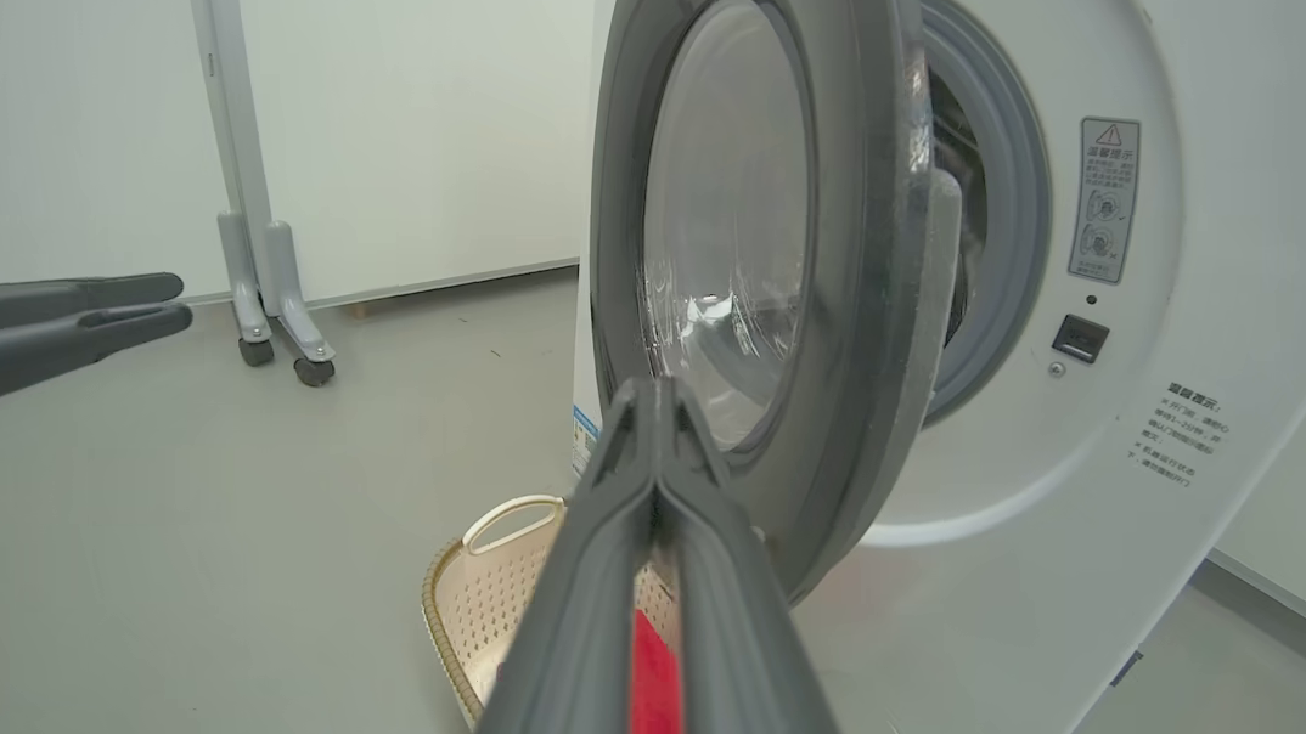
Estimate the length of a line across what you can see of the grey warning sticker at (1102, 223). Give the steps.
True size: about 6.6 cm
Edge pixels: (1097, 281), (1113, 119)
Size in the image = sqrt((1113 - 1097)^2 + (281 - 119)^2) = 163 px
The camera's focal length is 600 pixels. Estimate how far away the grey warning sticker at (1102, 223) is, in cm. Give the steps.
Depth = focal length * true size / size in the image = 600 * 6.6 / 163 = 24.3 cm
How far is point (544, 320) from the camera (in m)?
1.31
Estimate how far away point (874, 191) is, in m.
0.19
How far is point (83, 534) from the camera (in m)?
0.65
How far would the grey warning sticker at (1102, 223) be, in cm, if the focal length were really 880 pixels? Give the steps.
Depth = focal length * true size / size in the image = 880 * 6.6 / 163 = 35.6 cm
